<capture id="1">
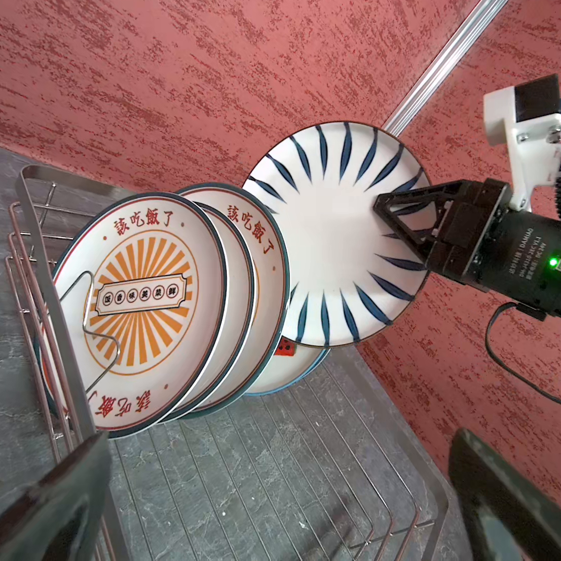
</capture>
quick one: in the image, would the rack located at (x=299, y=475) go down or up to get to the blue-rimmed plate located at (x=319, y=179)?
up
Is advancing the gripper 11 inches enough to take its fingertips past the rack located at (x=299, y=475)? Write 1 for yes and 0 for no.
1
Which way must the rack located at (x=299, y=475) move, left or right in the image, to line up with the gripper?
left
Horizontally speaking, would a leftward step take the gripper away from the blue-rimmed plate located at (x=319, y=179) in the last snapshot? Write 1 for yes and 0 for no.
1
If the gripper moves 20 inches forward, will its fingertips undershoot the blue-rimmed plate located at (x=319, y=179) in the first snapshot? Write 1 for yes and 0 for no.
0
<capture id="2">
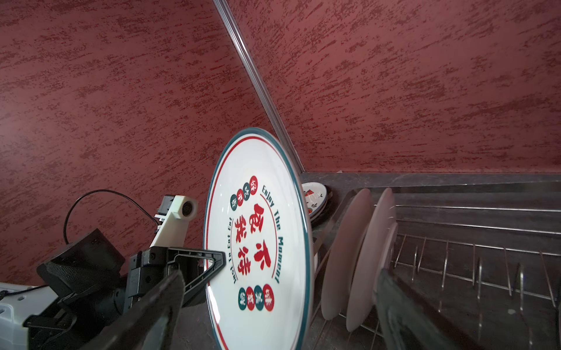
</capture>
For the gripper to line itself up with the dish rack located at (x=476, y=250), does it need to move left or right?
right
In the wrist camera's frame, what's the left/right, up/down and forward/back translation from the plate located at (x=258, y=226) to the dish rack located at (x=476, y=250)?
right 12.9 inches / down 2.7 inches / forward 4.8 inches
